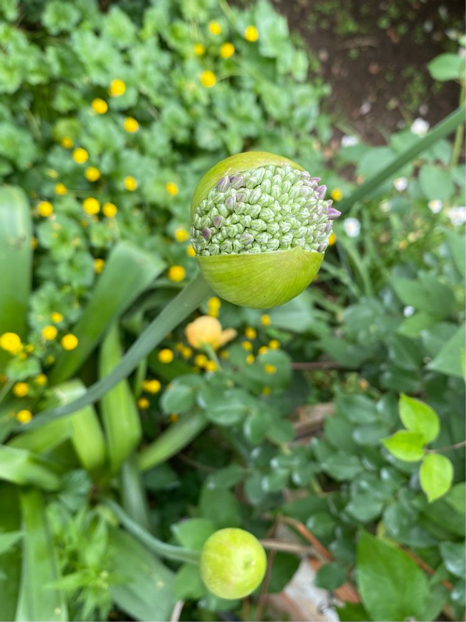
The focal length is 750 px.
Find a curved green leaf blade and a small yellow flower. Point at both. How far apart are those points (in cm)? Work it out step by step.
Curved green leaf blade: at (117, 405), depth ≈ 65.2 cm
Small yellow flower: at (208, 333), depth ≈ 60.4 cm
Difference in the image plane ≈ 10.3 cm
Depth difference = 65.2 - 60.4 = 4.8 cm
Total distance = √(difference in the image plane² + depth difference²) = √(10.3² + 4.8²) = 11.4 cm
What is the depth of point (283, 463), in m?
0.587
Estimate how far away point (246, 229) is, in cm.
36.2
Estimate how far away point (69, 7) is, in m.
0.709
